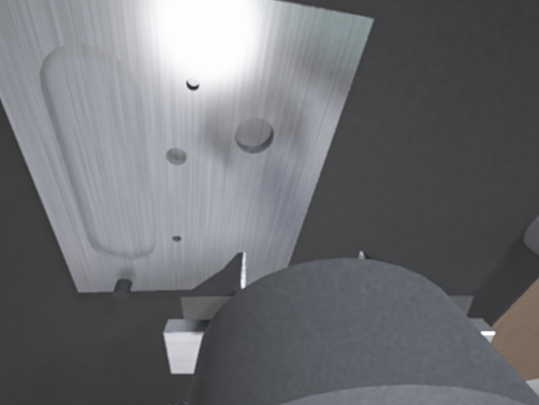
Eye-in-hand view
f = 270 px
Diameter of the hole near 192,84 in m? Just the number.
0.006

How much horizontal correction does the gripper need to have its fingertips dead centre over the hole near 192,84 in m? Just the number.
0.085

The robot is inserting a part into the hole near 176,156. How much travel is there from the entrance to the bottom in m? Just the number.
0.007

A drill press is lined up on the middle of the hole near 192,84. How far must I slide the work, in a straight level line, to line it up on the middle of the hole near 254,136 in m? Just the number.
0.039

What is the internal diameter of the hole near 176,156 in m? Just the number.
0.011

